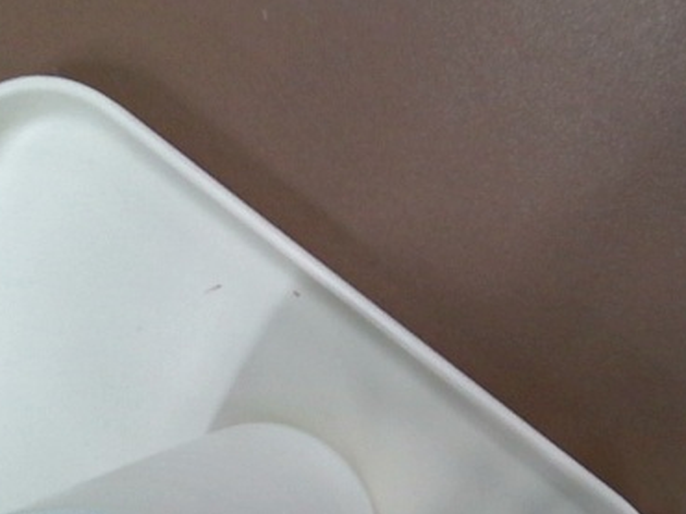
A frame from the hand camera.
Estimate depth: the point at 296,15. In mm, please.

182mm.

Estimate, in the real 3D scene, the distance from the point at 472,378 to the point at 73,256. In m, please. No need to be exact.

0.11m.

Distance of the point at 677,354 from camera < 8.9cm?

Nope.

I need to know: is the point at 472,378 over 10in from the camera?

Nope.

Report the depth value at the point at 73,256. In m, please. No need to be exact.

0.20m.

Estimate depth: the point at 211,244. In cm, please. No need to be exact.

19cm.

